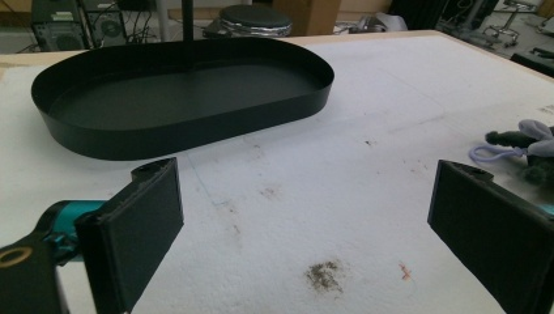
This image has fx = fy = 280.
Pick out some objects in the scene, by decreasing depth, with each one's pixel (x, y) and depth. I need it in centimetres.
1. black computer tower: [105, 20]; 136.2 cm
2. black computer tower: [56, 25]; 114.0 cm
3. black round stool: [234, 20]; 112.7 cm
4. black oval tray: [143, 101]; 28.2 cm
5. gray plush toy: [535, 140]; 28.2 cm

